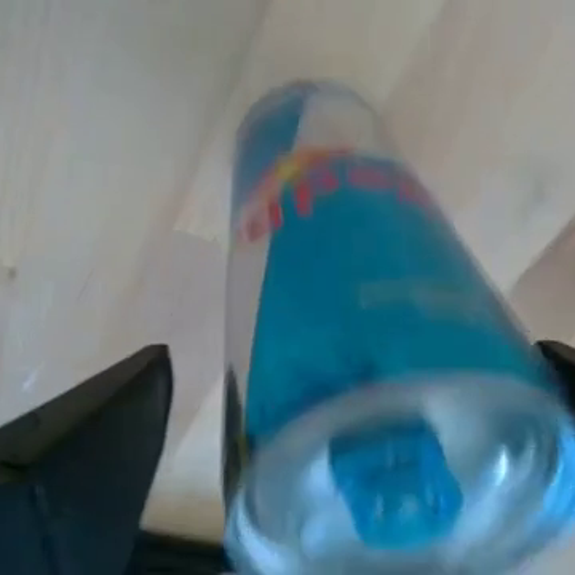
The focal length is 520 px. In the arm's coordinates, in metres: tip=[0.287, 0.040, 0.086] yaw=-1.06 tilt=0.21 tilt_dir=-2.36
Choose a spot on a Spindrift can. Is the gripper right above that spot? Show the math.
Spindrift can: at (412, 470)
Going straight down, the gripper lands at: (346, 375)
Error right in the image ~ 0.003 m
Error up in the image ~ 0.017 m, ignoring height (the point only appears below the landing spot because of the viewpoint)
Image right, in the arm's axes = (cos(yaw), sin(yaw)) = (cos(-1.06), sin(-1.06)) = (0.489, -0.872)
Image up, in the arm's axes = (-sin(yaw), cos(yaw)) = (0.872, 0.489)
Move = error right * image right + error up * image up = 0.003 * (0.489, -0.872) + 0.017 * (0.872, 0.489) = (0.016, 0.006) m
New position = tip + move = (0.287, 0.040) + (0.016, 0.006) = (0.303, 0.046) m
Distance to move = sqrt(0.016**2 + 0.006**2) = 0.017 m
Lined up (within 0.02 m)? 0.017 < 0.02, so yes
